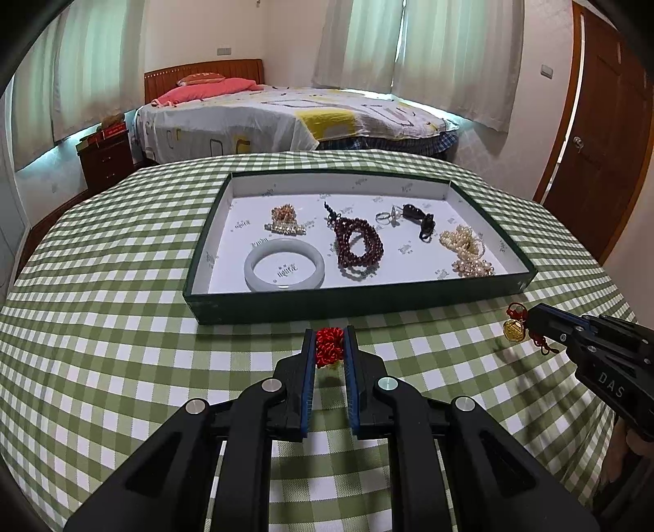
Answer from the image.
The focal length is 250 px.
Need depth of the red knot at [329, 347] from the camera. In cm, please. About 12.2 cm from the camera.
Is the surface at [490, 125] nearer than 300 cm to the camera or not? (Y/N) Y
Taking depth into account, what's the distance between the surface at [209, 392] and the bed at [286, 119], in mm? About 615 mm, straight-line.
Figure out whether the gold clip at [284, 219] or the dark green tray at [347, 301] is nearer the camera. Pretty sure it's the dark green tray.
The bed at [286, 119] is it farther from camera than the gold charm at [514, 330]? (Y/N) Y
